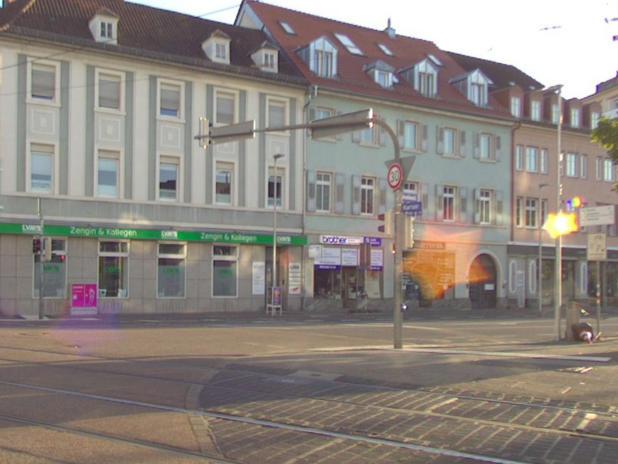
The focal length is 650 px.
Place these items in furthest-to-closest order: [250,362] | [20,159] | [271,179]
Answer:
[271,179]
[20,159]
[250,362]

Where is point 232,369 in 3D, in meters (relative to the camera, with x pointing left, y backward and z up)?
(1.24, -10.44, -2.17)

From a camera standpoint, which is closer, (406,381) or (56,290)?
(406,381)

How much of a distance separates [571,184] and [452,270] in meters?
11.9

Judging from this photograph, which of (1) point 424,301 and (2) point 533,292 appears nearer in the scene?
(1) point 424,301

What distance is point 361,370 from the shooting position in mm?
10785

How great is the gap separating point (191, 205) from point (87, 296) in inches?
255

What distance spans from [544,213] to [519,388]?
37.3 metres

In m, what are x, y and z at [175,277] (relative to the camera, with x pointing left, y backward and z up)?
(6.05, -28.93, -1.97)

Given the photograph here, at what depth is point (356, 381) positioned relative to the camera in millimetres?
9556

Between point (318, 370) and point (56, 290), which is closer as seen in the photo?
point (318, 370)

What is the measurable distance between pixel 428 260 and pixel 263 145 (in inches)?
474

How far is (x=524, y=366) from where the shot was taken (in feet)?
37.9

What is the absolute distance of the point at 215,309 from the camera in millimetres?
30125

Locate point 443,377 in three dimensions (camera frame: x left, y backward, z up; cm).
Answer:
(-196, -1021, -213)

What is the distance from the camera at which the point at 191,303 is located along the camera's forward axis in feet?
96.4

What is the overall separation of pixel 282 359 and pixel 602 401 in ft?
17.5

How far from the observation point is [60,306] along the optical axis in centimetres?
2574

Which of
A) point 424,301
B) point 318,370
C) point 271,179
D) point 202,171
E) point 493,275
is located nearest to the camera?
point 318,370

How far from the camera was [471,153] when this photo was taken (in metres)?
40.9

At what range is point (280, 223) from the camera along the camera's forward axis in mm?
32616

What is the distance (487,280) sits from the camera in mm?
41446

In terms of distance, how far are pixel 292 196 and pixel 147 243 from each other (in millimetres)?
8252
